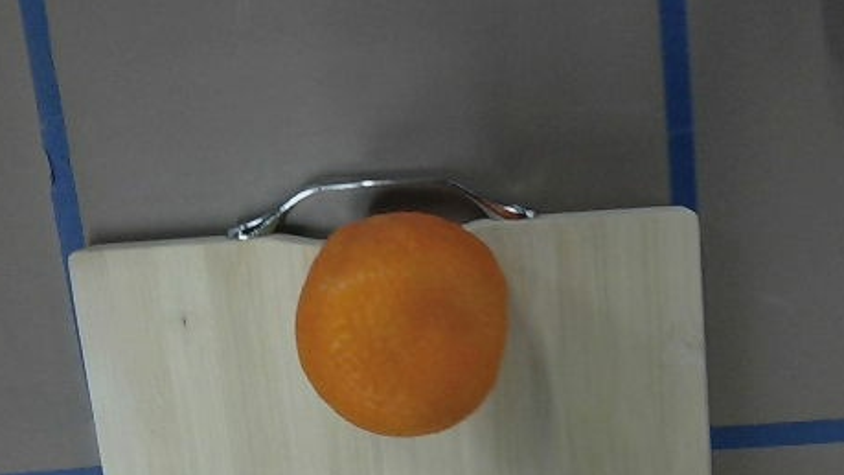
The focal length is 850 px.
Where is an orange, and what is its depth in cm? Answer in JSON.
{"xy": [401, 321], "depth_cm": 24.8}
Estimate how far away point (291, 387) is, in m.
0.280
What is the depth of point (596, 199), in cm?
28.8
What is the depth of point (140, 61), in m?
0.288
